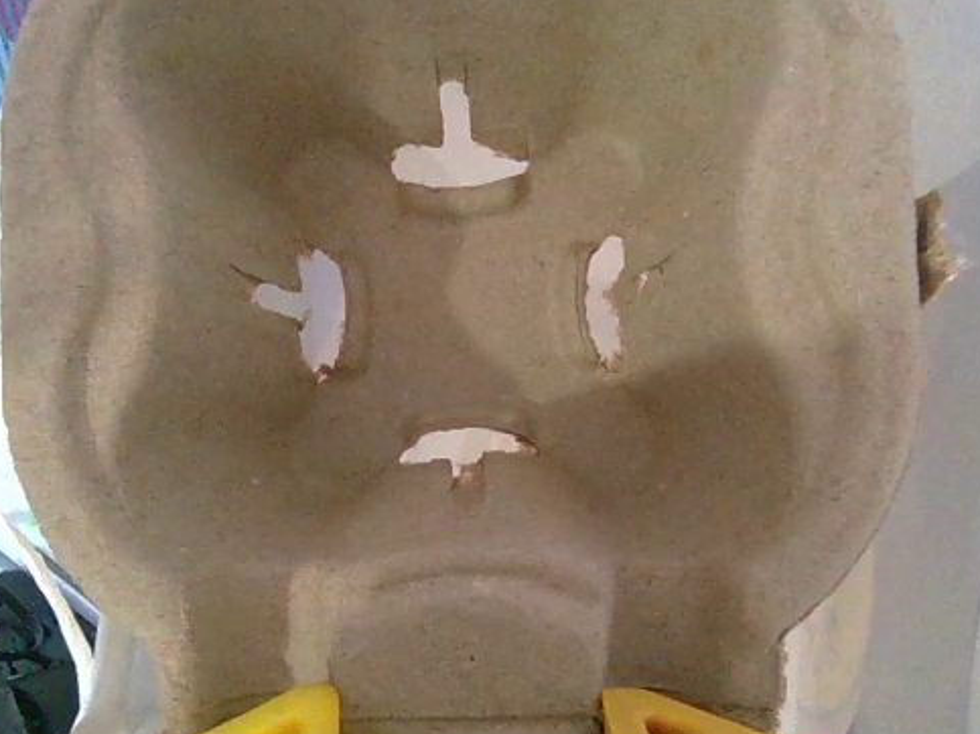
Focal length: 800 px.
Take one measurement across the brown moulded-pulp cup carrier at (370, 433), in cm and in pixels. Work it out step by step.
Actual size ≈ 10.3 cm
Endpoints: (11, 433), (912, 433)
Size in pixels = 912 - 11 = 901 px
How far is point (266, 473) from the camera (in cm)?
11.4
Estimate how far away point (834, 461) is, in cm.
9.1
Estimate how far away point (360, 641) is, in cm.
9.1
